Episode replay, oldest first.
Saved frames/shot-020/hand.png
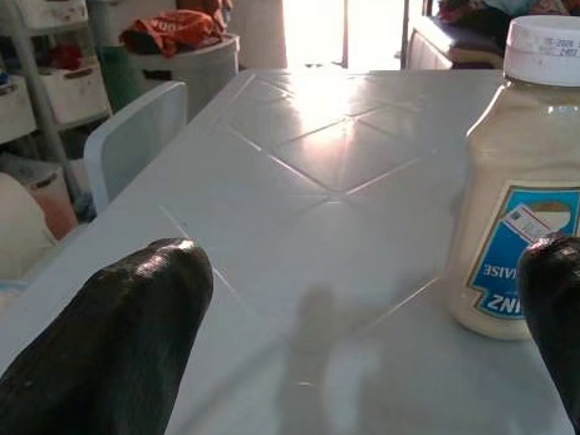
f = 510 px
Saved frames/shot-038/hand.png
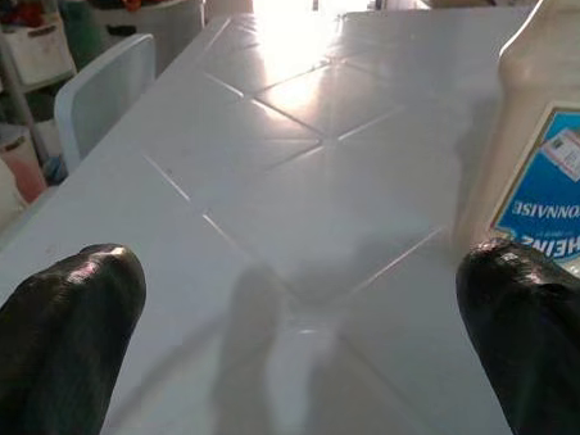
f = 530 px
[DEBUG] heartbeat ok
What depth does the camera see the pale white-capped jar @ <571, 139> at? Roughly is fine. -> 189 mm
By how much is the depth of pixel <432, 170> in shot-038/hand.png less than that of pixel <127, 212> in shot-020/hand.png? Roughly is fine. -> 60 mm
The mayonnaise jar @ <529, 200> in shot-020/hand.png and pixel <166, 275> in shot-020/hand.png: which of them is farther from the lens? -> The mayonnaise jar @ <529, 200> in shot-020/hand.png
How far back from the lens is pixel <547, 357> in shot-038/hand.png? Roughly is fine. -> 72 mm
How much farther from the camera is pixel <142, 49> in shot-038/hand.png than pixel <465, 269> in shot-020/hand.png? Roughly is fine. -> 771 mm
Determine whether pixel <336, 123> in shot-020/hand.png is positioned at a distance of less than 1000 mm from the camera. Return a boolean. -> True
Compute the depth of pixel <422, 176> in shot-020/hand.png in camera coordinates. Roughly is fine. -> 405 mm
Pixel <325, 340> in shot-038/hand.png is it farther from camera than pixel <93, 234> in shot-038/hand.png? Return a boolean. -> False
